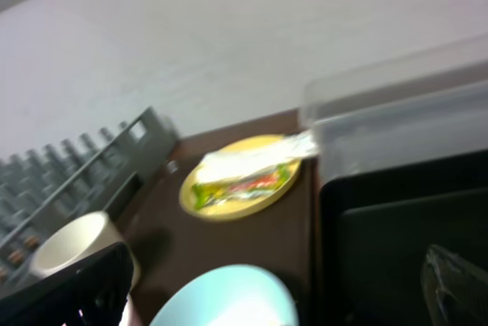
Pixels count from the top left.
After turning the image a quarter turn counterclockwise, would the cup at (x=72, y=244) sit below or above the wrapper at (x=245, y=181)? Answer: below
Which side of the cup at (x=72, y=244), left or right in the image, would need padding to protect it from a sideways knock against the wrapper at (x=245, y=181)? Answer: right
In normalised coordinates running from -1 at the right edge to +1 at the left edge, is the black tray at (x=420, y=225)'s horizontal coordinate positive or negative? Answer: negative
